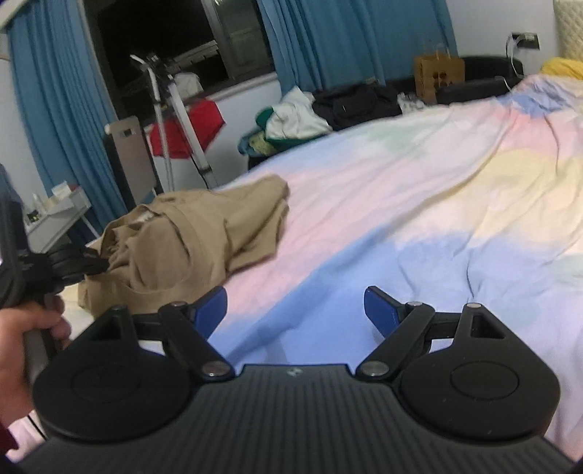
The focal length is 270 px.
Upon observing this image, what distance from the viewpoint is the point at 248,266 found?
0.325 m

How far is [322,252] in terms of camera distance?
12.22 inches

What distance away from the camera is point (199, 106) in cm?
114.7

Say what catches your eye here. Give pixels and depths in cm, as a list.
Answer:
- bare bed cover [419,204]: 32.4 cm
- garment [189,240]: 29.4 cm
- paper bag [439,74]: 124.9 cm

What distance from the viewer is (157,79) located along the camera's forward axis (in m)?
0.904

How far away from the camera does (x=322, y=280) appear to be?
9.96 inches

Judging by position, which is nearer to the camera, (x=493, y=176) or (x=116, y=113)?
(x=493, y=176)

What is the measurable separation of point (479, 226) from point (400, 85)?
154.9 centimetres

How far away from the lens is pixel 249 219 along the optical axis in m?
0.342

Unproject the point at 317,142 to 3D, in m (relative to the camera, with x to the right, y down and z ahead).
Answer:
(0.044, -0.181, 0.564)

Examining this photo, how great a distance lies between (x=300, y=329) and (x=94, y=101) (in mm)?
1831

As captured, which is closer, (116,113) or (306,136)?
(306,136)

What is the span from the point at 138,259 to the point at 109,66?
1965 millimetres

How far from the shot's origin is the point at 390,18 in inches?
49.24

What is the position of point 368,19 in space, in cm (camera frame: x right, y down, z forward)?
(42.9, -124.5, 123.7)

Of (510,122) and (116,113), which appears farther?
(116,113)

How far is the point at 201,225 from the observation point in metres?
0.308

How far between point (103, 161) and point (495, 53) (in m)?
2.574
